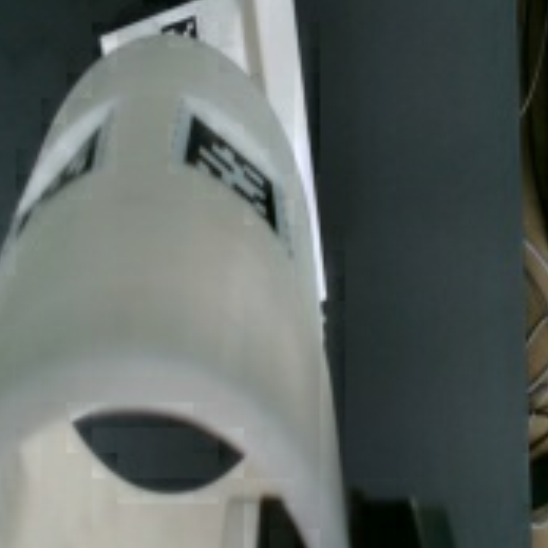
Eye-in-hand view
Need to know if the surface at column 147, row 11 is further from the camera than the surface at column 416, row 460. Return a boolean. False
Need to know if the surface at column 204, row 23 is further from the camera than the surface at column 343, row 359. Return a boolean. False
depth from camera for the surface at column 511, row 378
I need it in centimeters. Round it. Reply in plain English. Somewhere near 36 centimeters.
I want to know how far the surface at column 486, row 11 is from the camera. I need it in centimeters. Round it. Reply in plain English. I'd estimate 32 centimeters.
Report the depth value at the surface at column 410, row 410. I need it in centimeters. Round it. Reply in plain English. About 35 centimeters.
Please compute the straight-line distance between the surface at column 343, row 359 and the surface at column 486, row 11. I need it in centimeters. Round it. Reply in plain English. That's roughly 16 centimeters.
